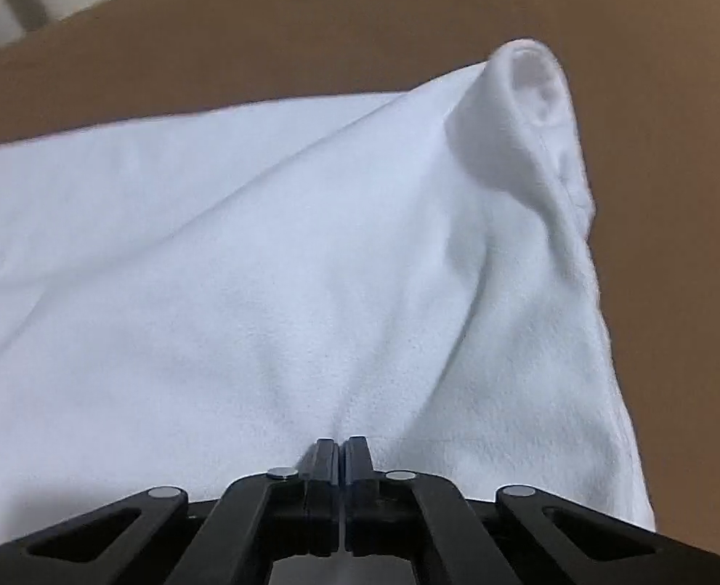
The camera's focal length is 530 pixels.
Is the spot at (x=620, y=144) further away from the camera than the spot at (x=74, y=9)?

no

From this vantage point, how far off is the spot at (x=42, y=98)? Round it. Reply in plain English.

In this image, the depth of the spot at (x=42, y=98) is roughly 35 cm.

Estimate the real-world distance between the spot at (x=42, y=98) and the spot at (x=314, y=94). Round it. Reply in plain English.

As the crow flies, the spot at (x=42, y=98) to the spot at (x=314, y=94) is 25 cm.

What's the straight distance from the spot at (x=673, y=132) over to the spot at (x=107, y=225)? Round it. Reply in plain English.

A string stretched from the spot at (x=673, y=132) to the spot at (x=107, y=225) would measure 25 cm.

What is the distance between the spot at (x=610, y=94) and the spot at (x=74, y=9), measured point to point? Round it. Reply in plain English.

The Euclidean distance from the spot at (x=610, y=94) to the spot at (x=74, y=9) measures 74 cm.

